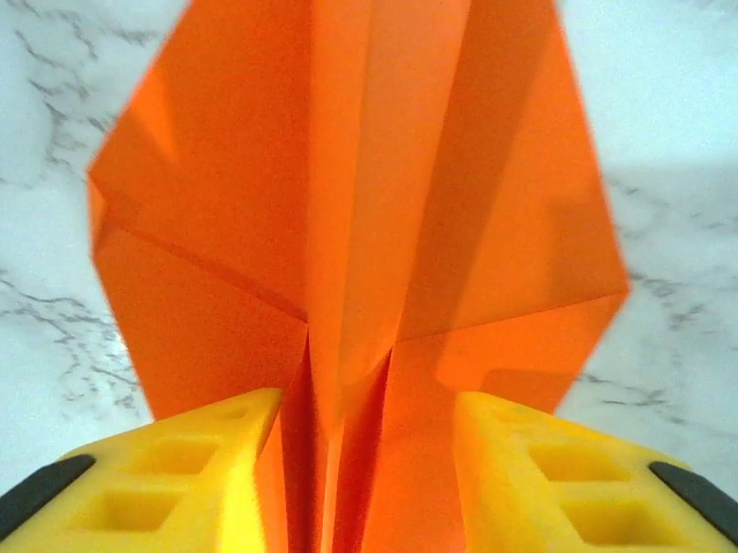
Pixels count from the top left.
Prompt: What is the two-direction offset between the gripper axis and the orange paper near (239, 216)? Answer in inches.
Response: Go 1.2 inches left and 1.3 inches up.

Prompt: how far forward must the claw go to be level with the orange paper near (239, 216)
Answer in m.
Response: 0.028 meters.

